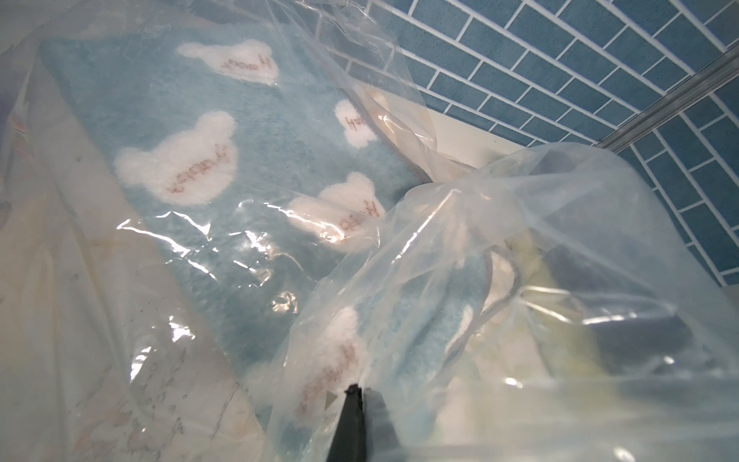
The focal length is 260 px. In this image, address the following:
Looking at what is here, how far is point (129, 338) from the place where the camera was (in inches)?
7.32

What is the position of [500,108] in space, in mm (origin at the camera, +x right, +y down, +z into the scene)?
(273, -249, 513)

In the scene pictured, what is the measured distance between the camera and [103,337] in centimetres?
18.1

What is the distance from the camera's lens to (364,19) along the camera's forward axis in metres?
0.374

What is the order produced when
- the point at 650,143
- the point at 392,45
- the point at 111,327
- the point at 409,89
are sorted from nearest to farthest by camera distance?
the point at 111,327 < the point at 392,45 < the point at 409,89 < the point at 650,143

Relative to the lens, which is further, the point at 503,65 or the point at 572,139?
the point at 572,139

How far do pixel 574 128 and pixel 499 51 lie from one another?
29.2 cm

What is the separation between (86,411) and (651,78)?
87.9cm

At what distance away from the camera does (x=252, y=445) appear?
0.188 meters

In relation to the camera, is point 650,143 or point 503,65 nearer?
point 503,65

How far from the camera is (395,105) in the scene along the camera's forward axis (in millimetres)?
426

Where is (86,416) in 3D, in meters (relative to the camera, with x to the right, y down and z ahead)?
(-0.176, 0.103, 0.163)

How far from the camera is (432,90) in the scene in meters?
0.471

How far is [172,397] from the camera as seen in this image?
0.597ft

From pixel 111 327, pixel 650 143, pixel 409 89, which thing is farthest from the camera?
pixel 650 143

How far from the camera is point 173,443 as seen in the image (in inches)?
6.81

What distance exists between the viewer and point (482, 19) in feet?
1.263

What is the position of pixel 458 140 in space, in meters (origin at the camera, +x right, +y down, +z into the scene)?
(0.171, -0.171, 0.464)

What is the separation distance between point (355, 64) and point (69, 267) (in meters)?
0.430

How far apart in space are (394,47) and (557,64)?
0.291 m

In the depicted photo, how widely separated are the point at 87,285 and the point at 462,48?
1.752 feet

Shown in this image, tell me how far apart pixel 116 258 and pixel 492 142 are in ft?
1.905

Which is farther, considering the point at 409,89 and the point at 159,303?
the point at 409,89
